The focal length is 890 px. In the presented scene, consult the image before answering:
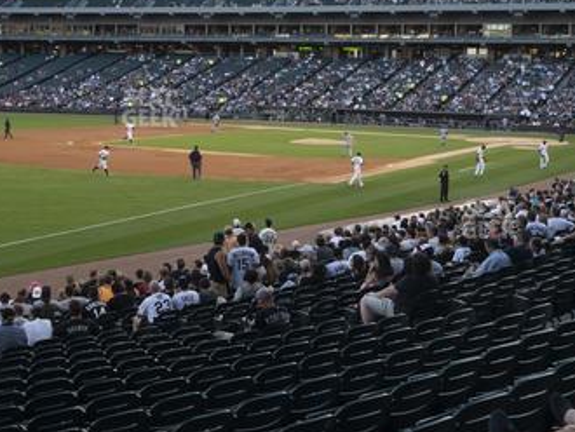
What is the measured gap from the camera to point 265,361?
34.5 feet

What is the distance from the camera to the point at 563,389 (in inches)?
288

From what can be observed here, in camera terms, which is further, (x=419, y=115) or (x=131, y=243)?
(x=419, y=115)

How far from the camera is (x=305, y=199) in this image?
3519 cm

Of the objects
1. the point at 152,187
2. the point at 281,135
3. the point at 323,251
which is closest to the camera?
the point at 323,251

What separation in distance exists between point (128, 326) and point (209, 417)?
782cm

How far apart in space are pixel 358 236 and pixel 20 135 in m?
44.7

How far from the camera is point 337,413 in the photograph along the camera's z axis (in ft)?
23.5

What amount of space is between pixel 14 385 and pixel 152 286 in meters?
6.82

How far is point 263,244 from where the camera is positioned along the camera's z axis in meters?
21.1

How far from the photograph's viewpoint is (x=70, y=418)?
862cm

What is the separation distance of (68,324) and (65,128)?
55.5m

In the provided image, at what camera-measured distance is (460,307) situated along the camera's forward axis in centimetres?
1264

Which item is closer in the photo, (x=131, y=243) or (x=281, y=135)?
(x=131, y=243)

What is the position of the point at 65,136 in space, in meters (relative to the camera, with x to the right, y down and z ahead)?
(-14.91, -5.36, 60.39)

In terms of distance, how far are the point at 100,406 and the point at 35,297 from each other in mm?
8709

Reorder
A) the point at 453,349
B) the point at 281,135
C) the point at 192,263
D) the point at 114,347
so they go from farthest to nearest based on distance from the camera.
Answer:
the point at 281,135 → the point at 192,263 → the point at 114,347 → the point at 453,349

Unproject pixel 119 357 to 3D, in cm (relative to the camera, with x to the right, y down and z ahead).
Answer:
(-207, 174, 1132)

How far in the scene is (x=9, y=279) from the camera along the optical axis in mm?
22813

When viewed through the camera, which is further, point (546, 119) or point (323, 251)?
point (546, 119)

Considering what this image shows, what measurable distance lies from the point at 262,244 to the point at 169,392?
11.6 meters

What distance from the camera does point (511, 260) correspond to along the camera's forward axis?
1560cm

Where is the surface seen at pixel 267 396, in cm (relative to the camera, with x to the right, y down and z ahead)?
(-17, 159, 811)
